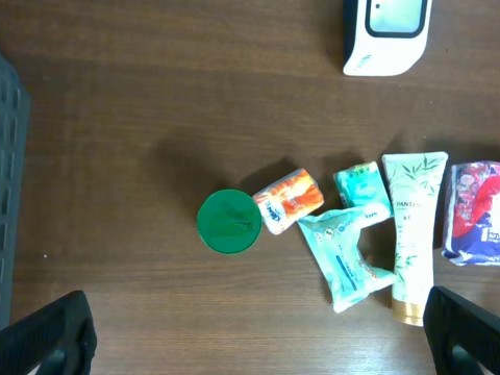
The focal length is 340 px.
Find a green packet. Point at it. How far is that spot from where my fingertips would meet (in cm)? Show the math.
Where the fingertips would meet: pixel (257, 308), depth ≈ 9.5 cm
Green packet: pixel (332, 229), depth ≈ 40.0 cm
Ahead = object depth - fingertip depth = 40.0 - 9.5 = 30.5 cm
Right of the fingertips ≈ 8.5 cm
Down from the fingertips ≈ 1.5 cm
Straight-line distance = √(ahead² + right² + down²) = √(30.5² + 8.5² + 1.5²) = 31.7 cm
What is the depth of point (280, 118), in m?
0.437
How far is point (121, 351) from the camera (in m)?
0.402
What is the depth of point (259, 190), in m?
0.430
